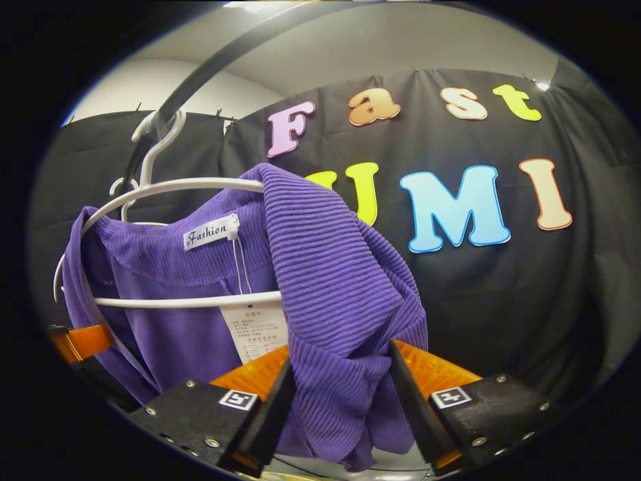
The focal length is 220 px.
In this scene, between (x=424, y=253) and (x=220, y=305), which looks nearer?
(x=220, y=305)

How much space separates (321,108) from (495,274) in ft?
3.870

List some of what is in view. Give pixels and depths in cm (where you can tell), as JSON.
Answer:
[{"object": "white hanger", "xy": [184, 184]}, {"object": "paper tag", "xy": [253, 331], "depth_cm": 14.4}]

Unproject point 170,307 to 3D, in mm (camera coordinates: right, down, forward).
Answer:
(-121, 58, 131)

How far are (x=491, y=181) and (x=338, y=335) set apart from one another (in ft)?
2.674

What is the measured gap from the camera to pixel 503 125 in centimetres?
50.7

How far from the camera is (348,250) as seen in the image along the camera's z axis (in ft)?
0.356

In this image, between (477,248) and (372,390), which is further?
(477,248)

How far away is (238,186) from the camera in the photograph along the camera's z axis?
0.412ft

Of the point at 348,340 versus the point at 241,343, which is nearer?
the point at 348,340

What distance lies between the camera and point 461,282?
627 mm

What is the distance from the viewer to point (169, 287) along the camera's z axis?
0.457ft

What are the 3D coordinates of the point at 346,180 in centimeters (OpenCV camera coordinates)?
(11.0, -29.7, 88.5)

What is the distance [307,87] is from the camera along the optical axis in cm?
249.3

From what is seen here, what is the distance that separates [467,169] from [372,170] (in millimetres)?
382

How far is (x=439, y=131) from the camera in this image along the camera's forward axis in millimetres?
660

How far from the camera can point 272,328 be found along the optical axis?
0.145m

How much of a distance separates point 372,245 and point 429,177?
28.66 inches
